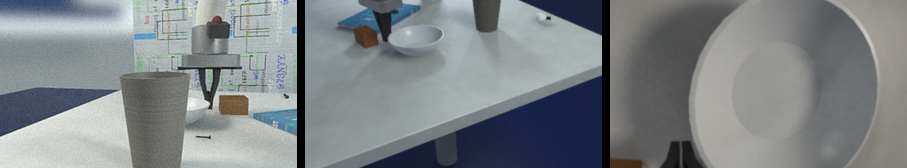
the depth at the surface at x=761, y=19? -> 14.2 cm from the camera.
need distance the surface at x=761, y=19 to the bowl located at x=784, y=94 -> The distance is about 5.6 cm.
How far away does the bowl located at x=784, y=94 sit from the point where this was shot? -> That's 17.3 cm.
